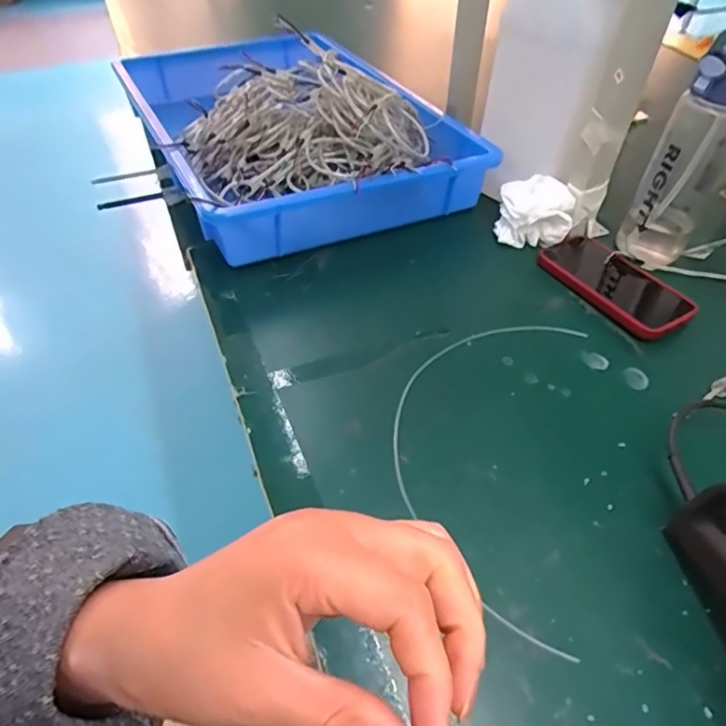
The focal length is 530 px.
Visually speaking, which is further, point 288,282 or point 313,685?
point 288,282

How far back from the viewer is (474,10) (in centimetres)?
69.3

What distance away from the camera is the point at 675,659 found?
1.126 feet

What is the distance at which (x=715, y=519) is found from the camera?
0.358 m

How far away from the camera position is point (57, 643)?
7.16 inches

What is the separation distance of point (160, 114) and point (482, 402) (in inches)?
29.29

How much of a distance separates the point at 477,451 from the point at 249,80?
55.5 centimetres

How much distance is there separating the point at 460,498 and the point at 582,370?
7.68 inches

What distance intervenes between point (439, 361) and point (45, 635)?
0.390m

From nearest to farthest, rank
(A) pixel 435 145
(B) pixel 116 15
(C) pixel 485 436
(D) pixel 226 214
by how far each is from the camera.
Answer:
(C) pixel 485 436
(D) pixel 226 214
(A) pixel 435 145
(B) pixel 116 15

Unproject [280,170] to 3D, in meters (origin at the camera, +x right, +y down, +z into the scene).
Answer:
(-0.096, -0.224, 0.611)

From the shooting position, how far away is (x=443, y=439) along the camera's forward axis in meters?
0.452

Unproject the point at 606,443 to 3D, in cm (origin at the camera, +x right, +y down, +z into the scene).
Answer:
(21.1, 7.0, 45.6)

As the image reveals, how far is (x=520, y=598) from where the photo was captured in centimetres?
36.6

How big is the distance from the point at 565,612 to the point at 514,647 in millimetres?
46

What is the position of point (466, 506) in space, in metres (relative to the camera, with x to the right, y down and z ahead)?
(0.081, 0.112, 0.412)

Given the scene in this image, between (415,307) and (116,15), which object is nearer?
(415,307)

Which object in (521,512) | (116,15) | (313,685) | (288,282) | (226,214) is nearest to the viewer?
(313,685)

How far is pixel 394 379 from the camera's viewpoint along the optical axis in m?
0.494

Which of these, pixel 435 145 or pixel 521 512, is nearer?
pixel 521 512

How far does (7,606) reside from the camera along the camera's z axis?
19.4 centimetres

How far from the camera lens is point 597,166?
23.08 inches

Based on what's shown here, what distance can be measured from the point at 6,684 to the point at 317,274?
0.467 meters
